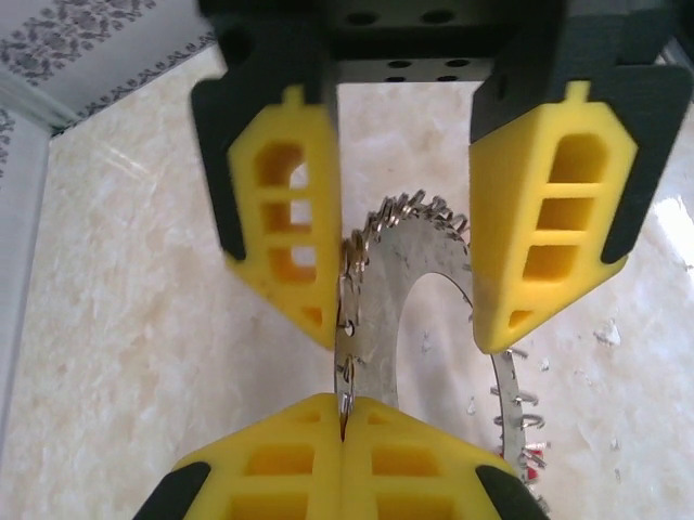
<question>Camera-to-point at 76,393 range? Answer in cm.</question>
<answer>Depth: 44.7 cm.</answer>
<question>Camera-to-point at 488,198 range? Answer in cm.</question>
<answer>Depth: 11.0 cm.</answer>
<question>Camera-to-point at 329,418 range? Answer in cm.</question>
<answer>Depth: 8.0 cm.</answer>
<question>Camera-to-point at 140,295 range? Answer in cm.</question>
<answer>Depth: 45.3 cm.</answer>
<question>Camera-to-point at 176,215 range? Answer in cm.</question>
<answer>Depth: 47.0 cm.</answer>
